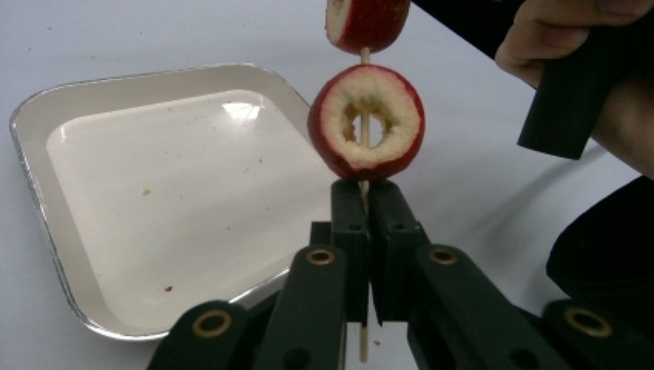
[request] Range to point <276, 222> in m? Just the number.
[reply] 0.178
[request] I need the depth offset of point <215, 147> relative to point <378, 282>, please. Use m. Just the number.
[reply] 0.119
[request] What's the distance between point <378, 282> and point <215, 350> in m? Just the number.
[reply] 0.042
